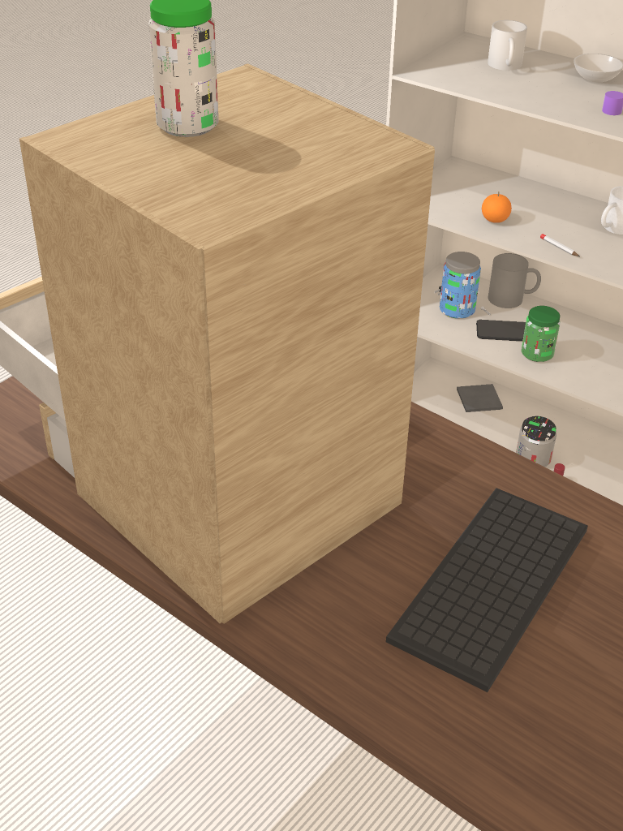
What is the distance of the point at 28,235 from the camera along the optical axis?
3529mm

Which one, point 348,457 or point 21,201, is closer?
point 348,457

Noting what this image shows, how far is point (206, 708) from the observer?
213.3 centimetres

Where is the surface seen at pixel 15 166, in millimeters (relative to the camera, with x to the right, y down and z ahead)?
(-1060, -891, 3903)

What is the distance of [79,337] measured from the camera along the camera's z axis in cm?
123.4

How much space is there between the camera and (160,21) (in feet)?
3.508

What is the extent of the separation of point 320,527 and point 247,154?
1.530 feet

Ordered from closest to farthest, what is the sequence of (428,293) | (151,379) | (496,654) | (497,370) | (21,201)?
(151,379), (496,654), (428,293), (497,370), (21,201)

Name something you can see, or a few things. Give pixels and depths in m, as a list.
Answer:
- jar (184, 66): 1.089 m

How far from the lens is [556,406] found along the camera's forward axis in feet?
9.421

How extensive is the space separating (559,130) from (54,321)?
5.116ft

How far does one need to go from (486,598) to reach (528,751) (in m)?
0.201

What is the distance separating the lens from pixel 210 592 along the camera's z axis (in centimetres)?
126.7

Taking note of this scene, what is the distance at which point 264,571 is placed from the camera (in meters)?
1.293

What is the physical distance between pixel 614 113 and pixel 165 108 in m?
1.269

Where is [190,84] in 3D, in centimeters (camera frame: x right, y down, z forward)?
(-12.3, -33.5, 110.2)

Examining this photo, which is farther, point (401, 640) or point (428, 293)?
point (428, 293)

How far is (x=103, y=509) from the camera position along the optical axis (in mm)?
1408
